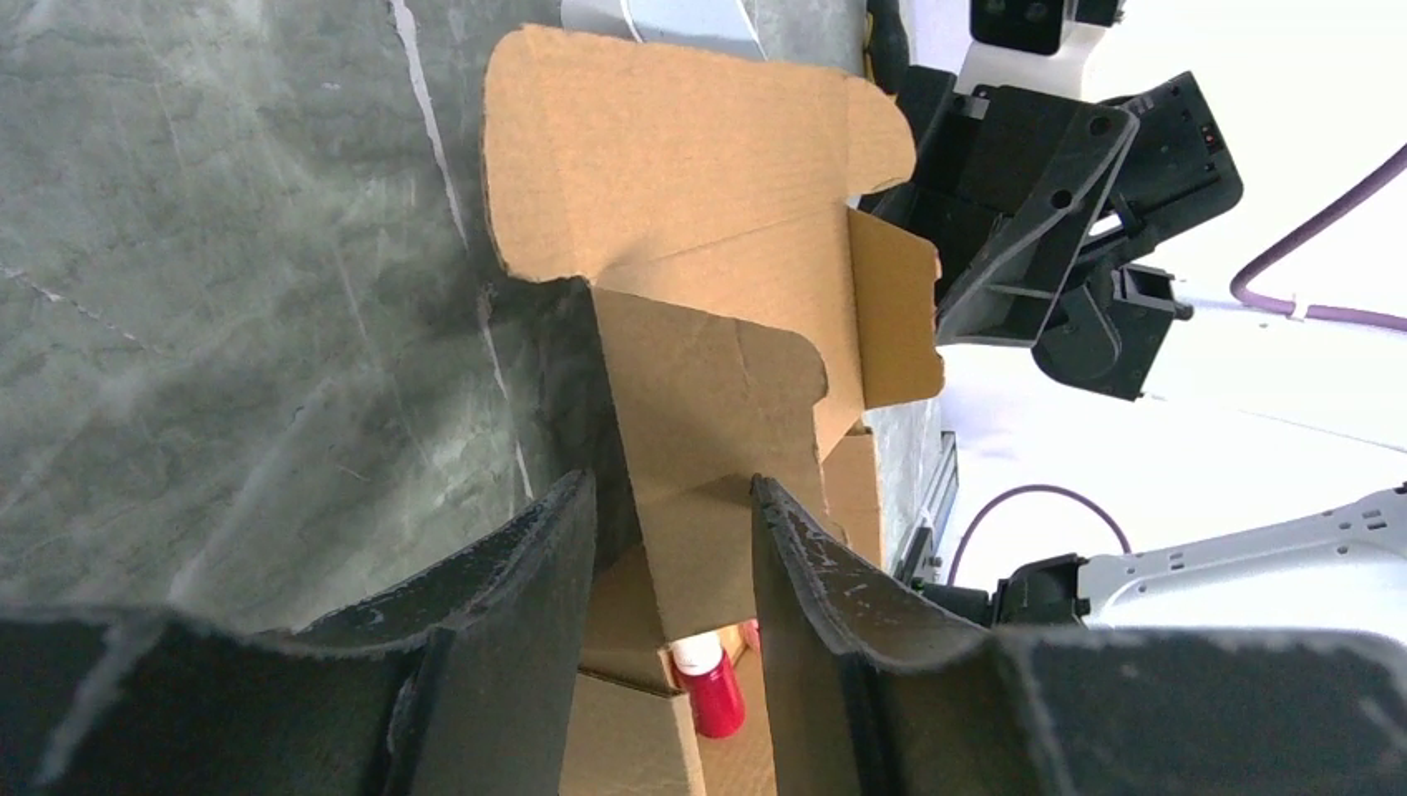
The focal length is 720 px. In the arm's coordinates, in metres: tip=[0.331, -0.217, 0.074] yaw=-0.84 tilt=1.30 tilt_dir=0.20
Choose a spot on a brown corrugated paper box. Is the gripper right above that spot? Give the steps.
Brown corrugated paper box: pixel (715, 198)
Spot straight below the gripper: (458, 481)
Offset right in the image ≈ 0.042 m
Offset up in the image ≈ 0.078 m
Image right, in the arm's axes = (cos(yaw), sin(yaw)) = (cos(-0.84), sin(-0.84)) = (0.667, -0.745)
Image up, in the arm's axes = (-sin(yaw), cos(yaw)) = (0.745, 0.667)
Move = offset right × image right + offset up × image up = 0.042 × (0.667, -0.745) + 0.078 × (0.745, 0.667) = (0.086, 0.021) m
Goal = tip + move = (0.331, -0.217) + (0.086, 0.021) = (0.417, -0.196) m
Distance to move = √(0.086² + 0.021²) = 0.089 m
Lined up (within 0.02 m)? 0.089 ≥ 0.02, so no
